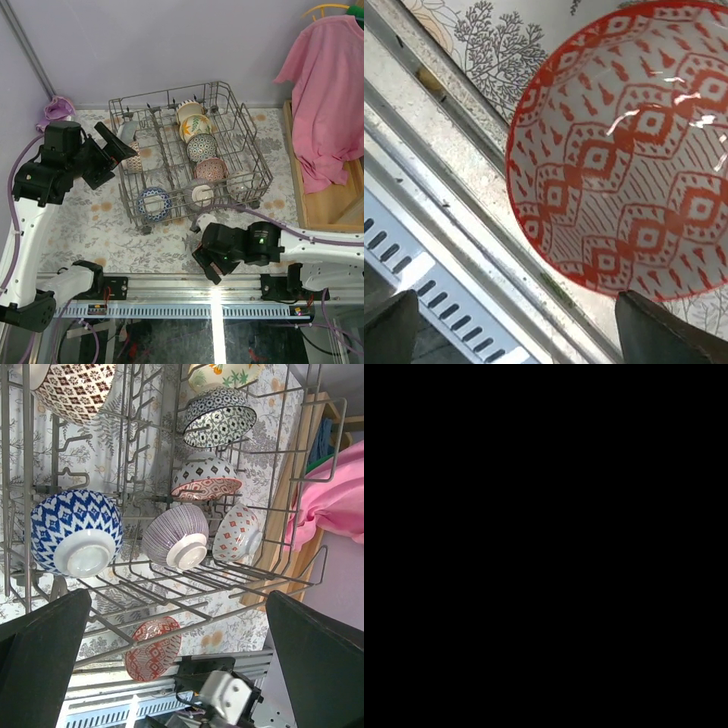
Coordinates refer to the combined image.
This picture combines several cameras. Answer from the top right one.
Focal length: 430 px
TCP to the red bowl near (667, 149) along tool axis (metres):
0.087
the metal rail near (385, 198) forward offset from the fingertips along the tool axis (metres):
0.104
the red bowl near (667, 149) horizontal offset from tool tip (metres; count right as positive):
0.073
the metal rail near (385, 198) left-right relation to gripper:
left
